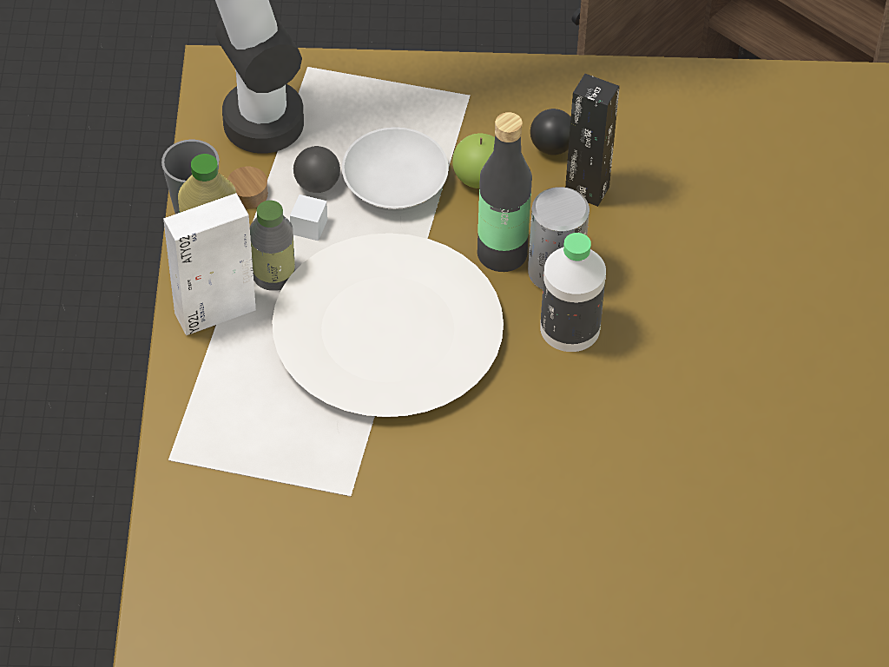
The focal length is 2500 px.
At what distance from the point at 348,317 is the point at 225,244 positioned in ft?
0.626

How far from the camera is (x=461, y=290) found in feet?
9.629

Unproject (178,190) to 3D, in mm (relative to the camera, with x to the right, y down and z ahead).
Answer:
(-311, -167, 2930)

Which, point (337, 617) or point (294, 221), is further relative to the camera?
point (294, 221)

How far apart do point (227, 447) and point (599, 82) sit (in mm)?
605

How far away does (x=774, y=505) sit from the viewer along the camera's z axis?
277.3 centimetres

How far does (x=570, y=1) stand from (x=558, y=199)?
5.501ft

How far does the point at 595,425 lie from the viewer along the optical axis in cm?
283.6

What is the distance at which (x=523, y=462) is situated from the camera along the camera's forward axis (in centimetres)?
280.3

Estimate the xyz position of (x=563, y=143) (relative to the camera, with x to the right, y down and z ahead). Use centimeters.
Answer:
(14.4, -23.1, 304.5)

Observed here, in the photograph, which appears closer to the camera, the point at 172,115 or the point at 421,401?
the point at 421,401

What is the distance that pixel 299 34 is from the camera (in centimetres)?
443.4

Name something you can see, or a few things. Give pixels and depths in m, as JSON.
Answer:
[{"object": "bowl", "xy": [395, 168], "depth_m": 3.057}, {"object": "bottle", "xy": [504, 200], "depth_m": 2.863}]

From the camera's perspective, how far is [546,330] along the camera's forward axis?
289.0 cm

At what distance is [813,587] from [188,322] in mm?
772

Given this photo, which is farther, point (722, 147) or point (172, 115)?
point (172, 115)

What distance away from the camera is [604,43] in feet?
13.076

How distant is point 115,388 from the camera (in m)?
3.961
